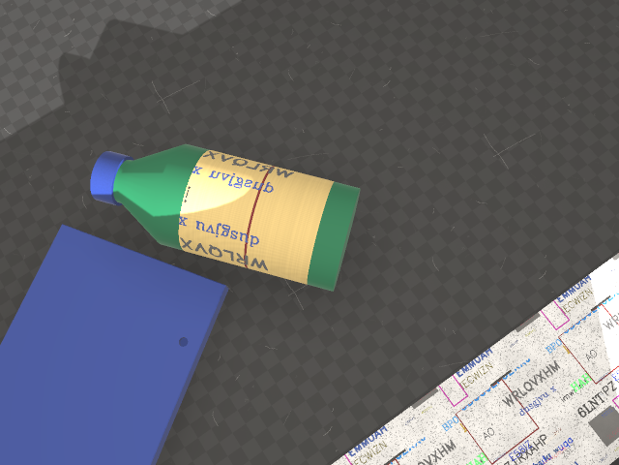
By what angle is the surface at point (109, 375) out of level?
0°

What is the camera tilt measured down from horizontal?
74°

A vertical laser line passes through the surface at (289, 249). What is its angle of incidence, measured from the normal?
40°

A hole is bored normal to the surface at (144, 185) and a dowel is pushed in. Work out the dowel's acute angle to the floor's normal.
33°

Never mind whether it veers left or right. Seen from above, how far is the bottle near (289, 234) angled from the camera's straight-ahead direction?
71°

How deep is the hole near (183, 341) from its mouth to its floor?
0.3 cm

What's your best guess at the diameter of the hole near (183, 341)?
0.5 cm

